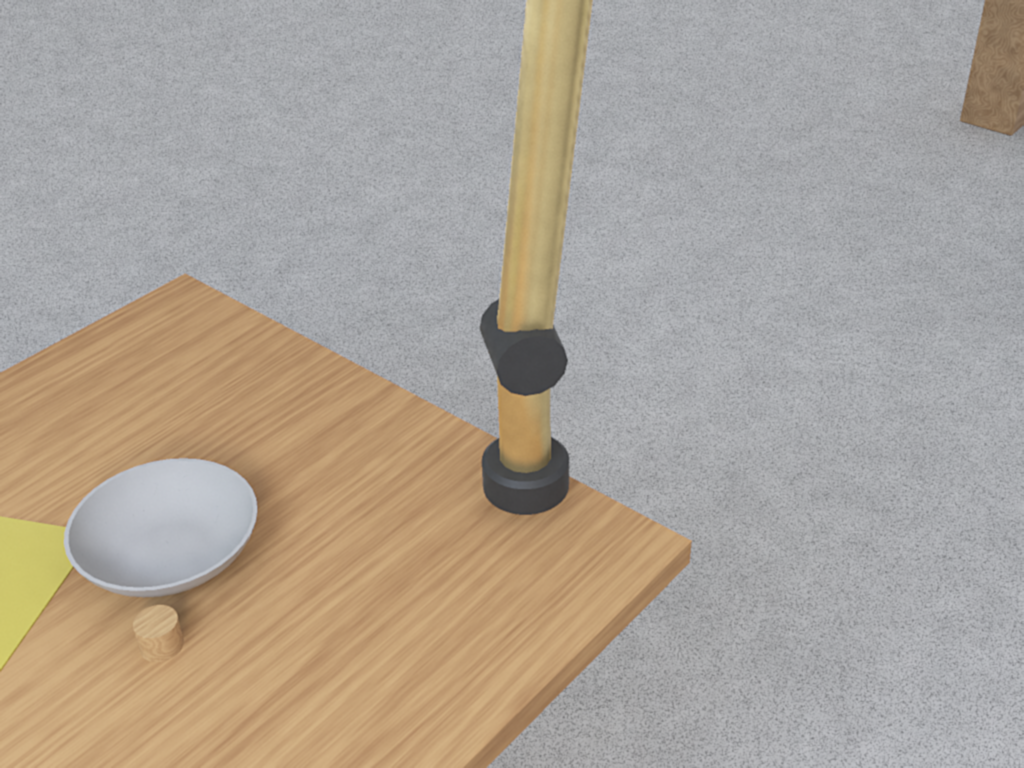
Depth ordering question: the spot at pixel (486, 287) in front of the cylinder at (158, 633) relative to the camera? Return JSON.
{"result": false}

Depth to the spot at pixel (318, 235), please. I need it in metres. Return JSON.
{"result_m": 2.63}

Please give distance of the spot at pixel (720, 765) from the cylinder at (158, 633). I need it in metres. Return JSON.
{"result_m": 0.93}

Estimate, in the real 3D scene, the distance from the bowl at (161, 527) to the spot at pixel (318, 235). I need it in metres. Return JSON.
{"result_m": 1.71}

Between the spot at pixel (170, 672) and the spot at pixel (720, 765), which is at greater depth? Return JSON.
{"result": "spot at pixel (720, 765)"}

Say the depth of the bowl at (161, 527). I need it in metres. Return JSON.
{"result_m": 0.98}

